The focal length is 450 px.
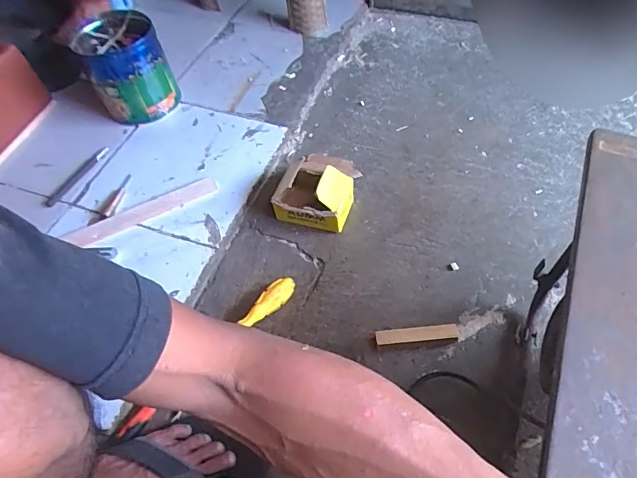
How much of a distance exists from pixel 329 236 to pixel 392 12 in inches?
26.71

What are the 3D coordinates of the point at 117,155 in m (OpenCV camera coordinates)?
(-0.371, -0.156, 0.862)

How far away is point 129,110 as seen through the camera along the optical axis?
86.0cm

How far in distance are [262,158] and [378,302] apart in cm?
35.1

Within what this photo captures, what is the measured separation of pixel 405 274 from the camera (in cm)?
69.2

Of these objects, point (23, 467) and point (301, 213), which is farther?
point (301, 213)

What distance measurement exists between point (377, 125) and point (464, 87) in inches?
8.69

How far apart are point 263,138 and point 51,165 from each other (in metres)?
0.398

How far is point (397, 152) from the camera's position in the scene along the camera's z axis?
2.743 ft

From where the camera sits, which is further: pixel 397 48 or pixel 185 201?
pixel 397 48

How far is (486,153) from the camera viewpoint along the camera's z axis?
81.3cm

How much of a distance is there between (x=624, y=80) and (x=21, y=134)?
1.182m

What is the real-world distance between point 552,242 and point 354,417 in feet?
1.875

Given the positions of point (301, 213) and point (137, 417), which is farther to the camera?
point (301, 213)

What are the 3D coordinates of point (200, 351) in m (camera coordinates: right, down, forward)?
(-0.070, 0.067, 0.274)

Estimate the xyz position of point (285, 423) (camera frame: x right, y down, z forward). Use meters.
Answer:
(-0.019, 0.111, 0.272)

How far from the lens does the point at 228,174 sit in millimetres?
809

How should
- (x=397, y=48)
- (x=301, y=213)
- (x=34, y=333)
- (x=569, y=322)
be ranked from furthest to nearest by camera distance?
(x=397, y=48) > (x=301, y=213) > (x=569, y=322) > (x=34, y=333)

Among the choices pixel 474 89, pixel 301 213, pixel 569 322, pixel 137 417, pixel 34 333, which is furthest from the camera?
pixel 474 89

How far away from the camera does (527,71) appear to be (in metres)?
0.919

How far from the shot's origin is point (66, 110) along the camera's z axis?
91.7 cm

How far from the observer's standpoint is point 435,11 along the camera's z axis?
1.091m

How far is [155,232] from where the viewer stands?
0.759 m
